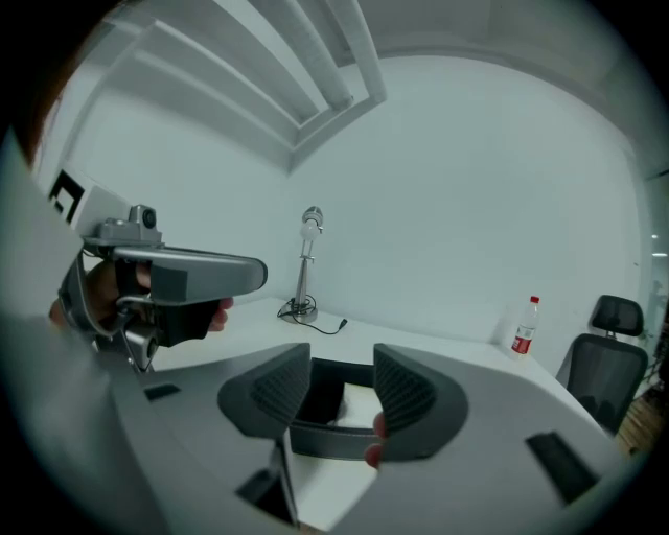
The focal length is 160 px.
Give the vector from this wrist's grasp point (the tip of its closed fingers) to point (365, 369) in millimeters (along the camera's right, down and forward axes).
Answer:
(54, 120, 129)

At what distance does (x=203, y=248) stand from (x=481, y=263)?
1.025 metres

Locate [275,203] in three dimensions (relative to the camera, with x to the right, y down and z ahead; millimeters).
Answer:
(-321, -329, 758)

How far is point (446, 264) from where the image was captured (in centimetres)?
50.8

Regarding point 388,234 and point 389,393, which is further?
point 388,234

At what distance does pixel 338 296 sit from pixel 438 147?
2.522 feet

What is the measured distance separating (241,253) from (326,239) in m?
0.386

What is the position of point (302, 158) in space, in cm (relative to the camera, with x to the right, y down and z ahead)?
(-19.0, -59.4, 75.9)

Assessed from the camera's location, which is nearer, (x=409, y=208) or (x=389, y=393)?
(x=389, y=393)

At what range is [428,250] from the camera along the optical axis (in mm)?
534

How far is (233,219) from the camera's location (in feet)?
1.910

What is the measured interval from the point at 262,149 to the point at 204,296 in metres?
0.854

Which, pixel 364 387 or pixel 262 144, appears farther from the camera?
pixel 262 144

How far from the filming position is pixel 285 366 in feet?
0.232

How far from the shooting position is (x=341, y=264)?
26.81 inches

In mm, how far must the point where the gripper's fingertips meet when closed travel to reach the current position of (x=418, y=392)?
67

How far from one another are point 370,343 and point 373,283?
23.6 cm

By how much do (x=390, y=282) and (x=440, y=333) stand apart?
0.284m

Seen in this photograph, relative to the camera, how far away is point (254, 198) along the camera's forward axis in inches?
25.57

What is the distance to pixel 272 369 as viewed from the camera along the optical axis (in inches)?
2.38

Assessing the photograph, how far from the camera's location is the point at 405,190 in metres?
0.558

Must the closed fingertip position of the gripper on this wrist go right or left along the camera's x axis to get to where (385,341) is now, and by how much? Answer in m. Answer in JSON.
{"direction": "right", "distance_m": 0.168}

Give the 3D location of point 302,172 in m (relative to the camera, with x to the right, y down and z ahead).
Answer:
(-0.184, -0.497, 0.758)

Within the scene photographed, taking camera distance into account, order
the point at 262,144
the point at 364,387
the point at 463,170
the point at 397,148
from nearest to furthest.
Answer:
the point at 364,387, the point at 463,170, the point at 397,148, the point at 262,144

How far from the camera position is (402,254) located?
0.573 meters

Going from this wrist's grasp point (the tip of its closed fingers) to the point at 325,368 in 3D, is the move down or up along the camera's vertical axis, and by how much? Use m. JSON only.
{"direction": "down", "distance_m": 0.119}

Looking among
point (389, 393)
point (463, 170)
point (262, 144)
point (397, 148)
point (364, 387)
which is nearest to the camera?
point (389, 393)
